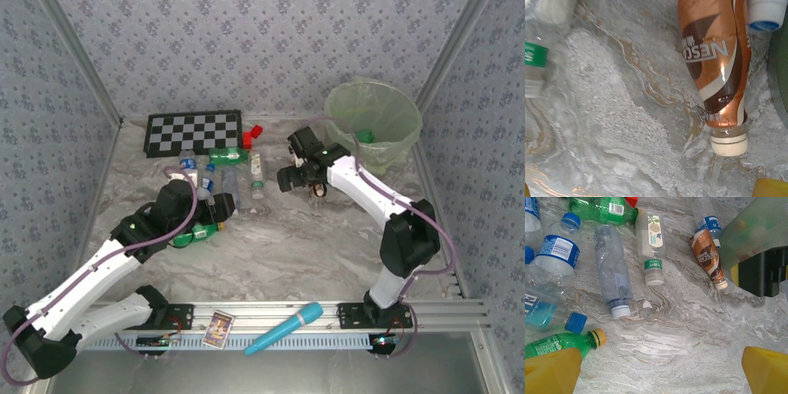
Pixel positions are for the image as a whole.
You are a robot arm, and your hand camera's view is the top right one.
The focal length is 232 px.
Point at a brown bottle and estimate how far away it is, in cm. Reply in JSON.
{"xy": [715, 62], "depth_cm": 18.2}
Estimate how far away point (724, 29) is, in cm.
17.5
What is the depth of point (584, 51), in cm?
23.7
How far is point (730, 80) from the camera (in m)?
0.186
